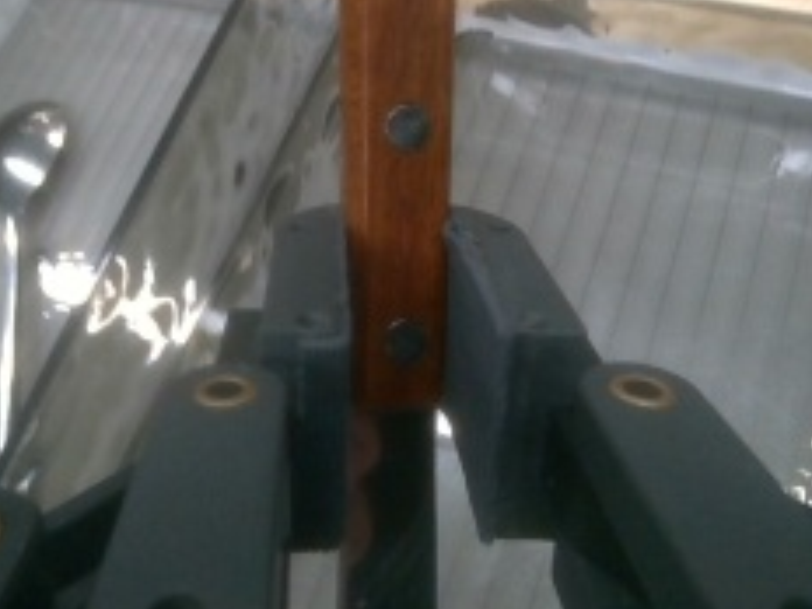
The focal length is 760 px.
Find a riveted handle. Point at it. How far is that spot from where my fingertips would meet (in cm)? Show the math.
Where the fingertips would meet: pixel (384, 261), depth ~ 11.2 cm
Riveted handle: pixel (397, 61), depth ~ 7.9 cm
Forward = object depth - fingertip depth = 7.9 - 11.2 = -3.3 cm
Right of the fingertips ~ -0.1 cm
Down from the fingertips ~ -2.3 cm
Distance = sqrt(forward**2 + right**2 + down**2) = sqrt((-3.3)**2 + (-0.1)**2 + (-2.3)**2) = 4.0 cm
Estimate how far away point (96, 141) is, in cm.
28.5
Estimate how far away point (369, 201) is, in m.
0.081
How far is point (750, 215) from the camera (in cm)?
22.3
